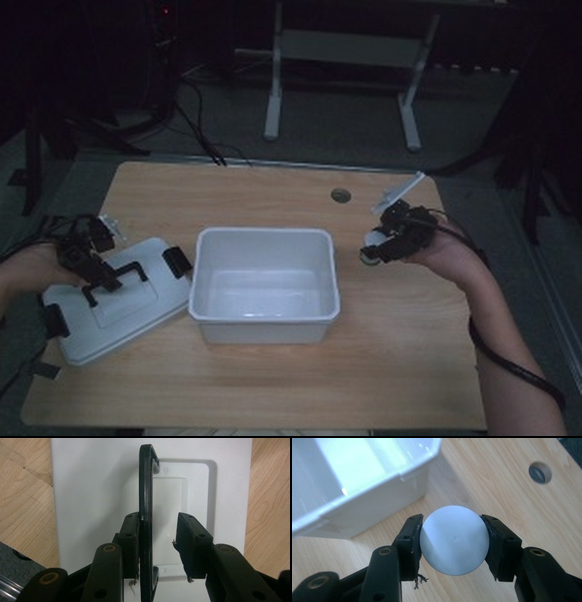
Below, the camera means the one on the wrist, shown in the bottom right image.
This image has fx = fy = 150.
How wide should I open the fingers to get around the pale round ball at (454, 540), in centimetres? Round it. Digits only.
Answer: 4
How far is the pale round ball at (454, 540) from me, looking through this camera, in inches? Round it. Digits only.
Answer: 3
